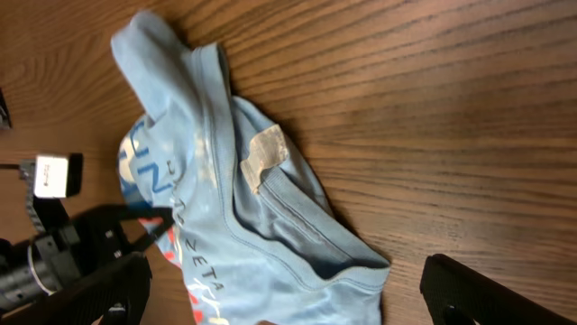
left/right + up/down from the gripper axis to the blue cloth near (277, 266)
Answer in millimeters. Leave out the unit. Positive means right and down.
[-8, 105]
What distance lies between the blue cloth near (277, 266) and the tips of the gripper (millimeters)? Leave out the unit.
151
